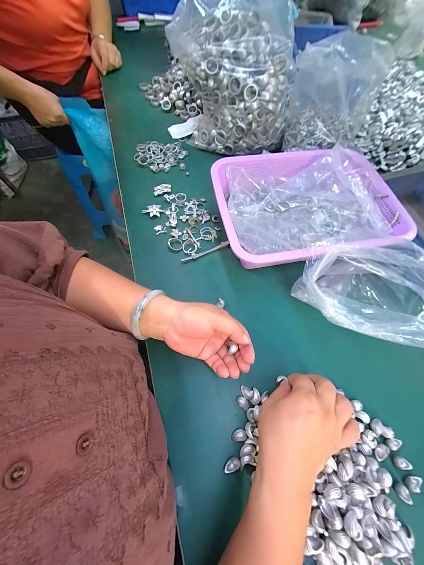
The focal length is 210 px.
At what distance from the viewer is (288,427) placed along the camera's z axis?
20.3 centimetres

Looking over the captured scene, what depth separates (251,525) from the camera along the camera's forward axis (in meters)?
0.175

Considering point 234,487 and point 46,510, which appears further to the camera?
point 234,487

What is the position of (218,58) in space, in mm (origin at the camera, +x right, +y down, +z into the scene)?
(12, -400, 367)

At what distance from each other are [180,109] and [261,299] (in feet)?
1.803

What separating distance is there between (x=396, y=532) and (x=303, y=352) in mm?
199

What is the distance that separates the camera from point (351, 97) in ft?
1.297

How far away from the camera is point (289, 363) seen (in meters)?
0.304

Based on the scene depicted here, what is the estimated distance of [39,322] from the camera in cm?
17.1

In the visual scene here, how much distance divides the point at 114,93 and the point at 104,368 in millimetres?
735

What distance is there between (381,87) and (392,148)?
0.983 feet

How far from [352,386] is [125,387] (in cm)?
30.3

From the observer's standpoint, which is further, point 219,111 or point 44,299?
point 219,111

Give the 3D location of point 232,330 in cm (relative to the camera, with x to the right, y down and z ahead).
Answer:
(2.4, 5.7, 24.5)

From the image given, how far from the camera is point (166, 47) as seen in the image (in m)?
0.676

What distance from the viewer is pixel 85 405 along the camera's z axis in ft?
0.516

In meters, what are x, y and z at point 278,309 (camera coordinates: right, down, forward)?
(0.107, 0.044, 0.334)

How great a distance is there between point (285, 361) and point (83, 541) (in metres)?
0.263

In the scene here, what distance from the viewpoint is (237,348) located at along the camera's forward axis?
27.5cm

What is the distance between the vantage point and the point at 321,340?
320mm

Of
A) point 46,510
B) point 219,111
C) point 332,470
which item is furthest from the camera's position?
point 219,111

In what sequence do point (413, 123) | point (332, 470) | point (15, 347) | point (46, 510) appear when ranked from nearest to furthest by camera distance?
point (46, 510) < point (15, 347) < point (332, 470) < point (413, 123)

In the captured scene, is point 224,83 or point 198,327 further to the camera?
point 224,83
